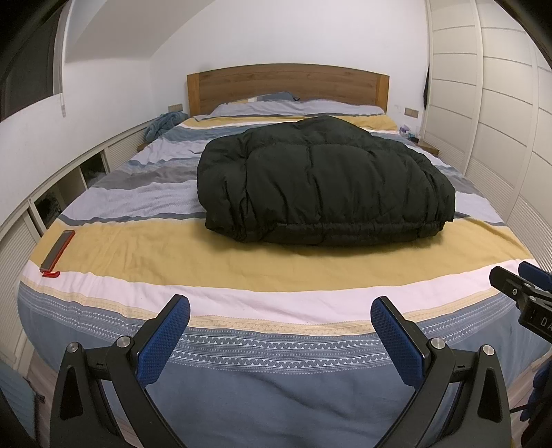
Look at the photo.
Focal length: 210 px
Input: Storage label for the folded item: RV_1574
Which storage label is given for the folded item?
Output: The storage label for the folded item is RV_1574.
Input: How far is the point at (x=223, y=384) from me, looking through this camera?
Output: 18.1 centimetres
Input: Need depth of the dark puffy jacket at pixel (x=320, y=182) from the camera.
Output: 31.2 centimetres
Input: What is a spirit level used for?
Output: A spirit level is used to check whether a surface is perfectly horizontal or vertical.
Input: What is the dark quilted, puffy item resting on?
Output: It is lying on top of the striped bedspread.
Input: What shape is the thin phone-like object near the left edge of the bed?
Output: A flat rectangle
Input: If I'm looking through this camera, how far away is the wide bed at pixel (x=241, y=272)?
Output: 31.6 centimetres
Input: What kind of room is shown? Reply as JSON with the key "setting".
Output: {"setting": "bedroom"}
